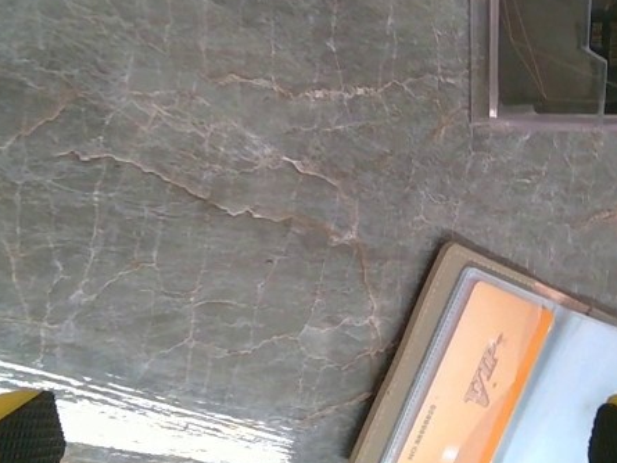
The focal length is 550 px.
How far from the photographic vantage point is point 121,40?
0.158m

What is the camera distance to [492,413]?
0.807 feet

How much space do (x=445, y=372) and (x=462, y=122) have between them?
10.3cm

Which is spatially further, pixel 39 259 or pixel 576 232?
pixel 576 232

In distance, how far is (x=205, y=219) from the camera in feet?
0.593

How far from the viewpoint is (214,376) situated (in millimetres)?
195

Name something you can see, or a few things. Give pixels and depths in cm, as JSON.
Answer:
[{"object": "card holder", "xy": [409, 359], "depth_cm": 22.6}, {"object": "orange credit card", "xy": [477, 383], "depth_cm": 23.8}]

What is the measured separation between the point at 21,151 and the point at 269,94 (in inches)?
3.00

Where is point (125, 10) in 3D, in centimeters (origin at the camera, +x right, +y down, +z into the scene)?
(-5.3, -6.4, 15.6)

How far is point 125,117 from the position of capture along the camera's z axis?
6.42 inches

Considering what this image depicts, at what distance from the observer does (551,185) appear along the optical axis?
0.242 metres

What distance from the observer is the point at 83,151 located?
161mm

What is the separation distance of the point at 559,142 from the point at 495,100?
1.82 inches

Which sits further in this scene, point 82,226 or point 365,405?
point 365,405

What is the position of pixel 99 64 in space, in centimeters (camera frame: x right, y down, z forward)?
(-6.0, -4.8, 15.7)

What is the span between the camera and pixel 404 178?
0.209 m

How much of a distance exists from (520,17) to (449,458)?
0.185m
